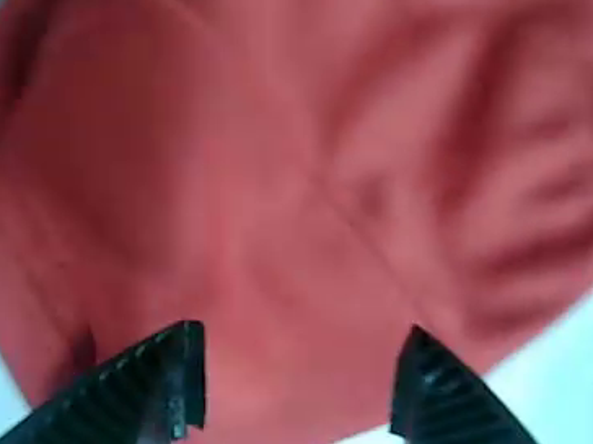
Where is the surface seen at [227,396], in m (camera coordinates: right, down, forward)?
(-0.017, 0.044, 0.183)

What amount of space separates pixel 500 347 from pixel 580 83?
0.07 meters

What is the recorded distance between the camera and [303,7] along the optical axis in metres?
0.16

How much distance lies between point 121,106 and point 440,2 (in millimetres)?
76

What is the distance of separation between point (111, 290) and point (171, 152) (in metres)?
0.04

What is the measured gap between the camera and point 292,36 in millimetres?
164

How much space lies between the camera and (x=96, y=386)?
108 millimetres

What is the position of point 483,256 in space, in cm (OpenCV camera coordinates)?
(4.7, 0.9, 19.0)

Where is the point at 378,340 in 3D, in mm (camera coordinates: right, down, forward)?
(21, 31, 191)

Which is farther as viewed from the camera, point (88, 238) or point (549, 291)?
point (549, 291)

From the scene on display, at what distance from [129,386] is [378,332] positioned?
9.3 cm

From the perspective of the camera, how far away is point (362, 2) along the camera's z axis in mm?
166

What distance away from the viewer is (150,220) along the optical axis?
0.541ft

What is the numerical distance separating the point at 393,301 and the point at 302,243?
0.03 metres

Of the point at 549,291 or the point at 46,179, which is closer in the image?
the point at 46,179

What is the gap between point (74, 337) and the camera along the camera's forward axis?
0.17m

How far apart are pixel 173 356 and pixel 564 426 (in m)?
0.14

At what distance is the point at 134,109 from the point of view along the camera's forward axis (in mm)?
159

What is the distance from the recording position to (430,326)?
19.1 centimetres

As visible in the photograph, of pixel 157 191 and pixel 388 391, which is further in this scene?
pixel 388 391

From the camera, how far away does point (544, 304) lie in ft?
0.65
